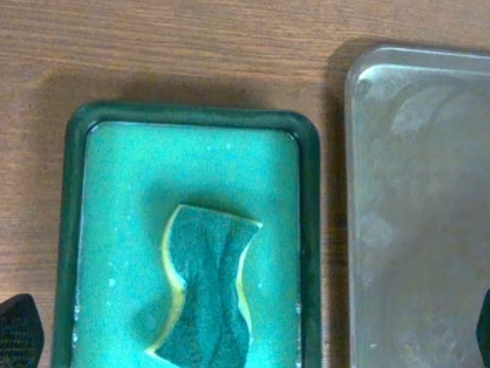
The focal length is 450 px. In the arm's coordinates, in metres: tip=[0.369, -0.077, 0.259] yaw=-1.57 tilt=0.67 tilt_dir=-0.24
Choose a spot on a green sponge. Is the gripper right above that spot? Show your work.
Green sponge: pixel (202, 343)
Going straight down, the gripper lands at: (199, 268)
Offset right in the image: about 0.004 m
Offset up in the image: about -0.053 m
Image right, in the arm's axes = (cos(yaw), sin(yaw)) = (cos(-1.57), sin(-1.57)) = (0.001, -1.000)
Image up, in the arm's axes = (-sin(yaw), cos(yaw)) = (1.000, 0.001)
Move = offset right * image right + offset up * image up = 0.004 * (0.001, -1.000) + (-0.053) * (1.000, 0.001) = (-0.053, -0.004) m
New position = tip + move = (0.369, -0.077) + (-0.053, -0.004) = (0.316, -0.081) m
Length of the move = sqrt((-0.053)^2 + (-0.004)^2) = 0.053 m
Lined up (within 0.02 m)? 0.053 >= 0.02, so no
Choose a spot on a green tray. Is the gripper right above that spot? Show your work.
Green tray: pixel (102, 111)
Going straight down, the gripper lands at: (199, 268)
Offset right in the image: about -0.078 m
Offset up in the image: about 0.116 m
Image right, in the arm's axes = (cos(yaw), sin(yaw)) = (cos(-1.57), sin(-1.57)) = (0.001, -1.000)
Image up, in the arm's axes = (-sin(yaw), cos(yaw)) = (1.000, 0.001)
Move = offset right * image right + offset up * image up = -0.078 * (0.001, -1.000) + 0.116 * (1.000, 0.001) = (0.116, 0.078) m
New position = tip + move = (0.369, -0.077) + (0.116, 0.078) = (0.485, 0.001) m
Length of the move = sqrt(0.116^2 + 0.078^2) = 0.140 m
Lined up (within 0.02 m)? 0.140 >= 0.02, so no
